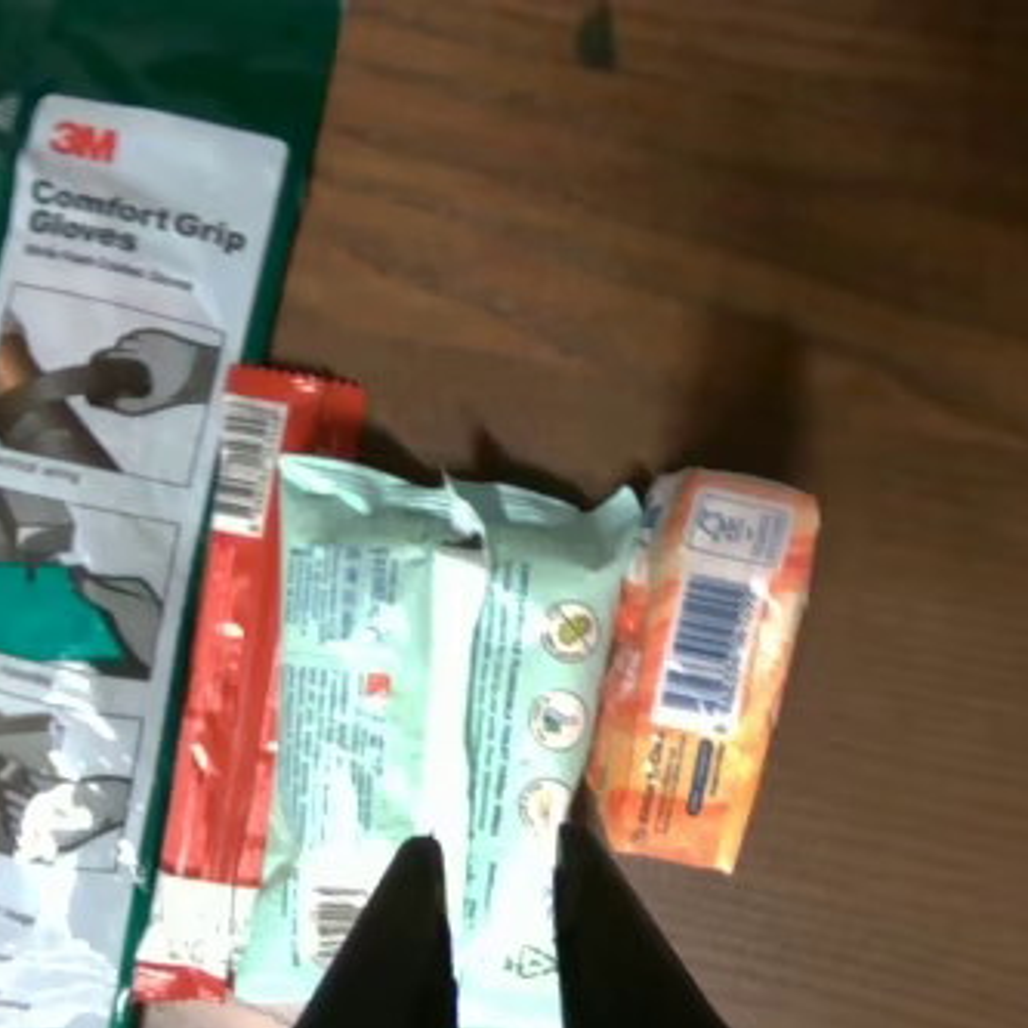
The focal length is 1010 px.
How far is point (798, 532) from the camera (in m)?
0.18
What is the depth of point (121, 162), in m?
0.24
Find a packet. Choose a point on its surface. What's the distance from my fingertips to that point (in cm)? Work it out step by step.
Where the fingertips would meet: pixel (473, 919), depth ≈ 9.5 cm
Packet: pixel (714, 588), depth ≈ 18.6 cm
Forward = object depth - fingertip depth = 18.6 - 9.5 = 9.1 cm
Right of the fingertips ≈ 4.5 cm
Down from the fingertips ≈ -2.8 cm
Distance = √(forward² + right² + down²) = √(9.1² + 4.5² + (-2.8)²) = 10.5 cm
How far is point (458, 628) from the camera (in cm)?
21.5
